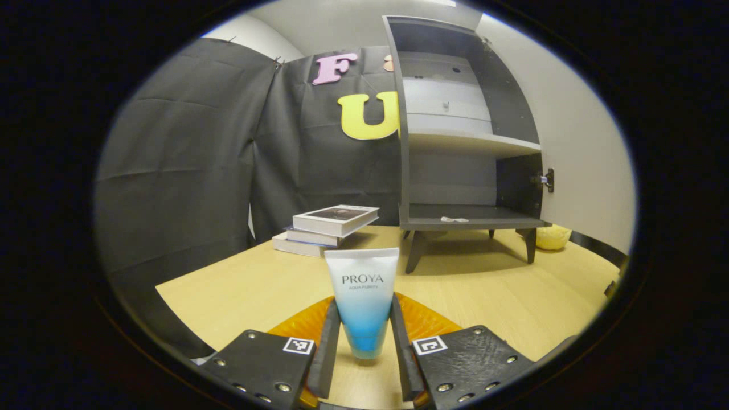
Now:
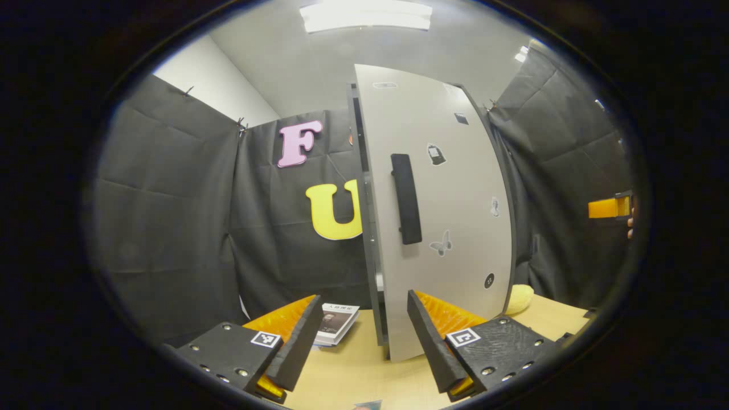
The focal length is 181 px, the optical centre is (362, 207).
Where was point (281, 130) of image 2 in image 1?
[318, 60]
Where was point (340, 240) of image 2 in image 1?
[369, 139]
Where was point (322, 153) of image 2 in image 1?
[356, 74]
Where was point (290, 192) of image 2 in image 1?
[322, 102]
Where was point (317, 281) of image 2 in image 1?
[337, 183]
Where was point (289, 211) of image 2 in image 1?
[319, 116]
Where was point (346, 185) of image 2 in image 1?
[378, 95]
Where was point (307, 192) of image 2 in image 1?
[339, 100]
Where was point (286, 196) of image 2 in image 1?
[317, 105]
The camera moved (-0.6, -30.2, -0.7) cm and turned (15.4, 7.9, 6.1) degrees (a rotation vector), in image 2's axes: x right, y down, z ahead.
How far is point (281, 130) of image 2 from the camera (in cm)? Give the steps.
In image 1: (318, 60)
Lens distortion: too large to triangulate
Depth by eye ≈ 102.5 cm
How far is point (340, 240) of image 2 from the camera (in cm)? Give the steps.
In image 1: (369, 139)
Lens distortion: too large to triangulate
Depth by eye ≈ 87.1 cm
